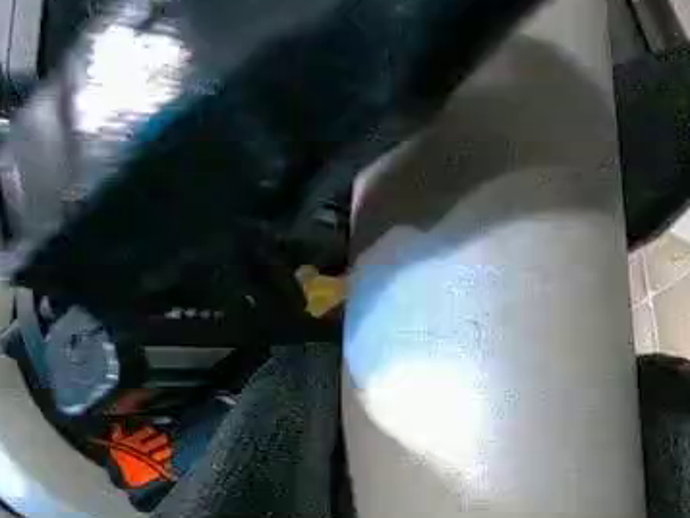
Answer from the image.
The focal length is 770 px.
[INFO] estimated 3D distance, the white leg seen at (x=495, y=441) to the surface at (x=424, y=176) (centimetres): 4
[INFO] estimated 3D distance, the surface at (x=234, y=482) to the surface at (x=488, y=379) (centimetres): 3
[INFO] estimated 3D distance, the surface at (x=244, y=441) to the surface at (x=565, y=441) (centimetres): 4
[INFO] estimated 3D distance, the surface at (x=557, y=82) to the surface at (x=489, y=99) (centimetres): 1
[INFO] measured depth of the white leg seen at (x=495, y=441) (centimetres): 8
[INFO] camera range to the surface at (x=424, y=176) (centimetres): 10
